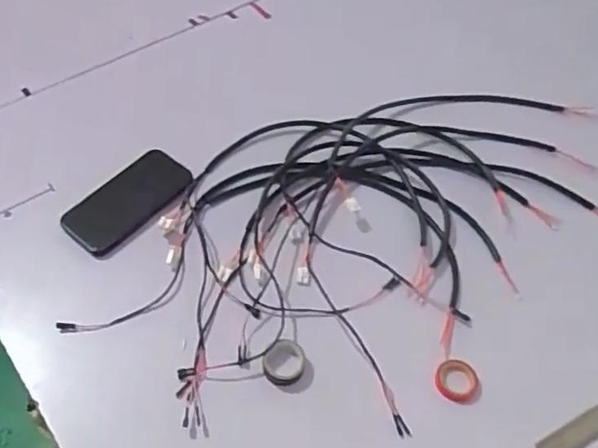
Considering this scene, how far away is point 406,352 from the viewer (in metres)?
0.633

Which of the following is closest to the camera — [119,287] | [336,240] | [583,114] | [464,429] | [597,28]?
[464,429]

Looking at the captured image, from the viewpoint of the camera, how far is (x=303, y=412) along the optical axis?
595 millimetres

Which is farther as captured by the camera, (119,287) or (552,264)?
(552,264)

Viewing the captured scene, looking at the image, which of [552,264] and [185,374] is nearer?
[185,374]

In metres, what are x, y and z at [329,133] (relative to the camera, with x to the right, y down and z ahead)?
(0.041, -0.124, 0.815)

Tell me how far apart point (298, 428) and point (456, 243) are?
0.307 m

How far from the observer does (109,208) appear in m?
0.721

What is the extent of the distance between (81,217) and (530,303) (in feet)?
1.787

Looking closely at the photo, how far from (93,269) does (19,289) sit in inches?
3.30

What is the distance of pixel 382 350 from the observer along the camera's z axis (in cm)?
63.4

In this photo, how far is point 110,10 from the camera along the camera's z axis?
1.387 metres

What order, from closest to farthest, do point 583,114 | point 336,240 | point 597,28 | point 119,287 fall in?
point 119,287
point 336,240
point 583,114
point 597,28

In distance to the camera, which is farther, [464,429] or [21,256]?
[21,256]

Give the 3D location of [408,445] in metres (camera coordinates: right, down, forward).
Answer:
(0.107, 0.220, 0.580)

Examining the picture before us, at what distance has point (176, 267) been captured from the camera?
2.239 feet

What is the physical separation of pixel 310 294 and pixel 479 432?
8.83 inches

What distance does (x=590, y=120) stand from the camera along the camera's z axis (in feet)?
2.833

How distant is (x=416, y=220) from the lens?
74.4 centimetres

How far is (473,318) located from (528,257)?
119mm

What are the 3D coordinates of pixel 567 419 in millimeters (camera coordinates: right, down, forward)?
(270, 198, 608)

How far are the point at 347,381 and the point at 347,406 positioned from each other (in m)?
0.025

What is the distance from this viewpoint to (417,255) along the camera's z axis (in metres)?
0.710
